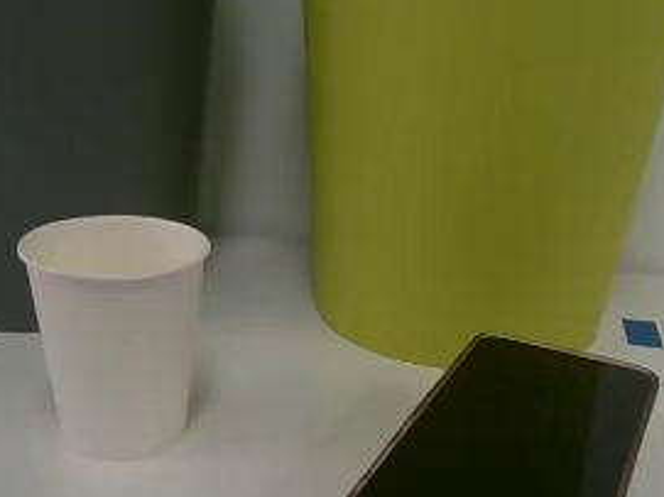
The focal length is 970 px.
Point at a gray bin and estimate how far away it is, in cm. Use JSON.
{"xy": [6, 28], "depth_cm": 40.5}
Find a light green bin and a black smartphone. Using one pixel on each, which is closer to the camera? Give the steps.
Light green bin: pixel (486, 82), depth ≈ 40.7 cm
Black smartphone: pixel (520, 468), depth ≈ 32.5 cm
Compare the depths: 32.5 < 40.7
Closer: black smartphone
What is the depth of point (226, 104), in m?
0.598
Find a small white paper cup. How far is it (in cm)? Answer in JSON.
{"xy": [118, 321], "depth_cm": 35.0}
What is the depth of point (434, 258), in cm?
45.6
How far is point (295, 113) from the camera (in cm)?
59.6
